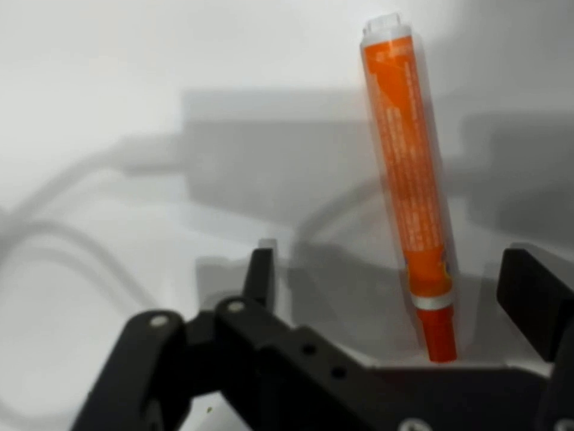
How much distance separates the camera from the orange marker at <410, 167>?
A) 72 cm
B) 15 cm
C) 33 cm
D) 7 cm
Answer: B)
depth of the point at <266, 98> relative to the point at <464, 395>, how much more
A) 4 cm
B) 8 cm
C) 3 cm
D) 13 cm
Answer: B)
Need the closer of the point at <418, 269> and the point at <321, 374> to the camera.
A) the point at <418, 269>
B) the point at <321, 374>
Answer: B)
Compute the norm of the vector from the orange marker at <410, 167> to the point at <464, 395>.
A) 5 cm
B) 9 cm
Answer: B)
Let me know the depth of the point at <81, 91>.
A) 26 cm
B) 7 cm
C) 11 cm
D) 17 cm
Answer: D)
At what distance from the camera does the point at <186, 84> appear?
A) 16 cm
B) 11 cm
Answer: A)
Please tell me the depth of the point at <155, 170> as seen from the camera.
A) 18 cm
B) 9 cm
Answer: A)
